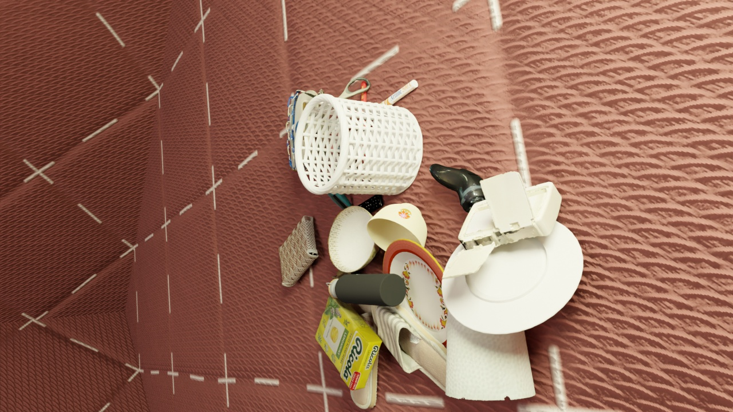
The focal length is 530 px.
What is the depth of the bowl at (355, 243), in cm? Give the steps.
Endpoints: (352, 205), (352, 272)
Physical span: about 14.4 cm
Apparent span = 272 - 205 = 67 px
Depth = focal length * physical span / apparent span = 530 * 14.4 / 67 = 113.9 cm
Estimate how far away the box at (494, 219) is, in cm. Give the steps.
Endpoints: (510, 171), (469, 274)
Physical span: about 15.8 cm
Apparent span = sqrt((510 - 469)^2 + (274 - 171)^2) = 111 px
Depth = focal length * physical span / apparent span = 530 * 15.8 / 111 = 75.4 cm
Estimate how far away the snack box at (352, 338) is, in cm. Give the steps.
Endpoints: (329, 297), (362, 388)
Physical span: about 20.5 cm
Apparent span = sqrt((362 - 329)^2 + (388 - 297)^2) = 97 px
Depth = focal length * physical span / apparent span = 530 * 20.5 / 97 = 112.0 cm
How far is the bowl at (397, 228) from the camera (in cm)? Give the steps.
Endpoints: (367, 227), (427, 227)
Physical span: about 11.5 cm
Apparent span = 427 - 367 = 60 px
Depth = focal length * physical span / apparent span = 530 * 11.5 / 60 = 101.6 cm
